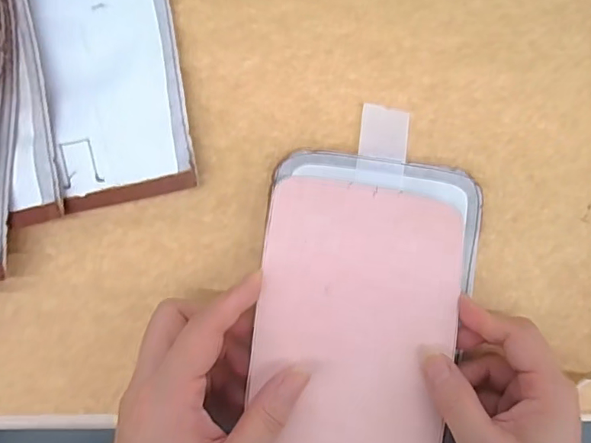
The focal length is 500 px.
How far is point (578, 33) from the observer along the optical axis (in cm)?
31.7

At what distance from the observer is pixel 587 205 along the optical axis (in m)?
0.31

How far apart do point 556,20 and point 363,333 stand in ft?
0.81

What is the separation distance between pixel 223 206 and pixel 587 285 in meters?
0.24

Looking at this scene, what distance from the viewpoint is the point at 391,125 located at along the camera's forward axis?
314 mm

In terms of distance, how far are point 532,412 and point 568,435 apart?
0.03 metres

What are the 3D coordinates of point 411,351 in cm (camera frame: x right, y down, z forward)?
(6.6, 7.4, 27.1)

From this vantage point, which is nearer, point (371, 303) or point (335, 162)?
point (371, 303)

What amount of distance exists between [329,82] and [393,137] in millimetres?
53

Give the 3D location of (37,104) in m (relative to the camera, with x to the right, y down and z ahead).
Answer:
(-0.140, -0.064, 0.307)

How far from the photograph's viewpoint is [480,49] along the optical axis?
0.32 meters

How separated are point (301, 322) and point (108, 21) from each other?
208 mm

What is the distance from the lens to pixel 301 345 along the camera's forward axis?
0.27m

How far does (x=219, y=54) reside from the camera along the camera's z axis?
319mm

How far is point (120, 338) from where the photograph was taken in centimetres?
30.7

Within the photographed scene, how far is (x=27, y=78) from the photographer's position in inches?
12.13

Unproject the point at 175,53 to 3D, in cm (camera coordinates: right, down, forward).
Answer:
(-6.8, -9.8, 31.2)

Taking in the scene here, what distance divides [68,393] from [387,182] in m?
0.22

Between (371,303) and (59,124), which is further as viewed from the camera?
(59,124)

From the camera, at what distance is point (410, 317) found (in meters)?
0.28
